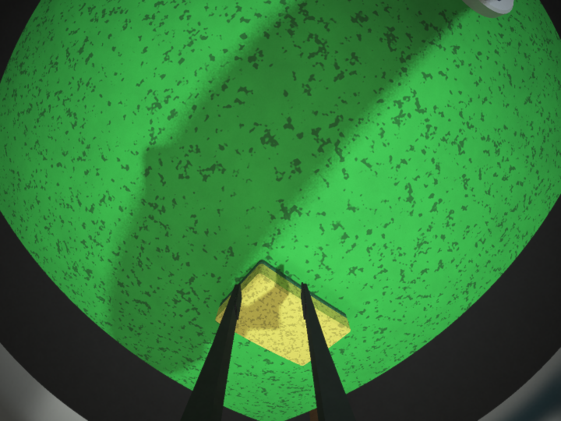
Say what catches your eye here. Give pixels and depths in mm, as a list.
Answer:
- sponge (281, 314): 195 mm

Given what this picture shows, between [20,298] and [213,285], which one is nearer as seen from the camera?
[213,285]

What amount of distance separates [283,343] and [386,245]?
0.128 metres

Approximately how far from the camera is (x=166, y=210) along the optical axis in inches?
7.60

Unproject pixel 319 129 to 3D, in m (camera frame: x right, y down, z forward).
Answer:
(0.029, -0.059, 0.173)

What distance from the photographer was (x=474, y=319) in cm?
108.8

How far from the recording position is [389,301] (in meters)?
0.221

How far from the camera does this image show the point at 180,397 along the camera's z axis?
1.323 m

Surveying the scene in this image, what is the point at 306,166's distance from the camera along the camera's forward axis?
0.596ft

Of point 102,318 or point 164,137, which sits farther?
point 102,318

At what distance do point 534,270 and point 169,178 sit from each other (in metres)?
1.997

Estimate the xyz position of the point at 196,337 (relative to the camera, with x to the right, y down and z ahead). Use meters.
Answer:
(-0.092, 0.141, 0.239)

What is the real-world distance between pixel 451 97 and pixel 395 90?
0.056 metres

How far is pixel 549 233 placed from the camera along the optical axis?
915 mm

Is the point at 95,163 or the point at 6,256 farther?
the point at 6,256

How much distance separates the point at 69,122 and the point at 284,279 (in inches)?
9.83

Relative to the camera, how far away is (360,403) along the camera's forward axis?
1.324m

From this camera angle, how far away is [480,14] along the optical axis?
129 millimetres
